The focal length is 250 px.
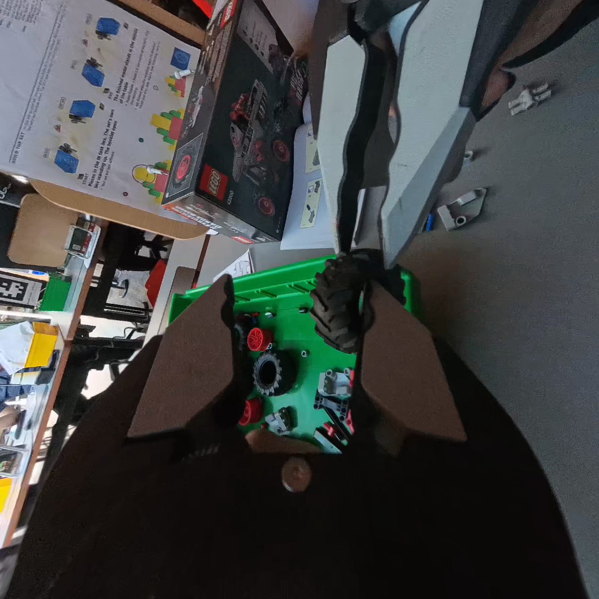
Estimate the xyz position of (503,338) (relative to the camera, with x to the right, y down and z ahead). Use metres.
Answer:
(0.157, 0.030, 0.193)

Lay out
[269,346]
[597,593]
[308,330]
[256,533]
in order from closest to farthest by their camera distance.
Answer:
[256,533] → [597,593] → [308,330] → [269,346]

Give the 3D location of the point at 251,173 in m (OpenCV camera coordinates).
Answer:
(-0.062, -0.162, 0.322)

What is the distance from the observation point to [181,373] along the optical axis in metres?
0.076

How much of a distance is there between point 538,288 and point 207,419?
238 mm

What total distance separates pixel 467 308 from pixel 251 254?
315mm

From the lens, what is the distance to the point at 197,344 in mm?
86

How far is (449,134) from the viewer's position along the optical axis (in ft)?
0.300

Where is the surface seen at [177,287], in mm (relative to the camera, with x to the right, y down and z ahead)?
(-274, -26, 566)

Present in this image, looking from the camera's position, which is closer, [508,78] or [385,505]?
[385,505]

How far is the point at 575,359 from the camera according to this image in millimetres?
168

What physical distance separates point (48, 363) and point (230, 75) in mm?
1786

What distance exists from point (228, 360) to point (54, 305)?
2.037 m

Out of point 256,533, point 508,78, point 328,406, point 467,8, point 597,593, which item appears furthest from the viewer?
point 328,406

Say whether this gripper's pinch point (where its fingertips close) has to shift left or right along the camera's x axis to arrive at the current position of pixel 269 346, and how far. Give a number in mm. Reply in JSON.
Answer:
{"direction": "left", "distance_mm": 40}

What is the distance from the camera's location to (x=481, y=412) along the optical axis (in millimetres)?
65

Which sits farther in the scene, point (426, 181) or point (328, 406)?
point (328, 406)

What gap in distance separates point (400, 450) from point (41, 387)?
219.6 centimetres

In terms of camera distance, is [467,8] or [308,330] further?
[308,330]

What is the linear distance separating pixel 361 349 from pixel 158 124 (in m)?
0.471

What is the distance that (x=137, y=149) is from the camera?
37.1cm

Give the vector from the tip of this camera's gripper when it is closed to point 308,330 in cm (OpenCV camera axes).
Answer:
(1.1, 5.3, 15.6)

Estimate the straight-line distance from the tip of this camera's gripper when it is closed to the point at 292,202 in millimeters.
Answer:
258

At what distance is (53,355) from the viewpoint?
4.426ft

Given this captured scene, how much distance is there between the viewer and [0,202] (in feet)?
3.499

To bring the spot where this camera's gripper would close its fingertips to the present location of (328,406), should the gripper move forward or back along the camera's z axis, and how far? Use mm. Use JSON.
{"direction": "forward", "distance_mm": 110}

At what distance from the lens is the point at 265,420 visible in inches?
12.47
